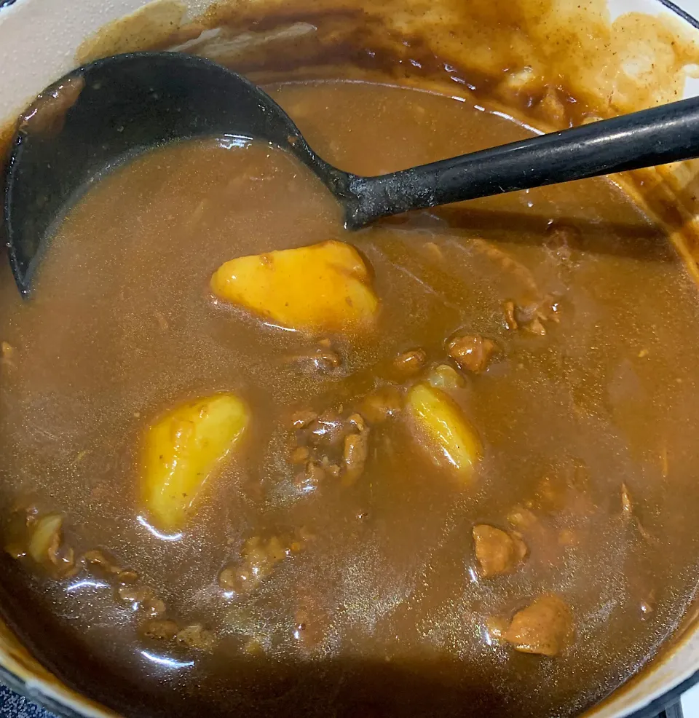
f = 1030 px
1. Can I get the width of the browned meat piece at pixel column 542, row 627, in centimetres?
1.8 cm.
2. Report the longest visible dimension of the yellow potato piece at pixel column 303, row 287. Report lengths in centimetres.
4.8 cm.
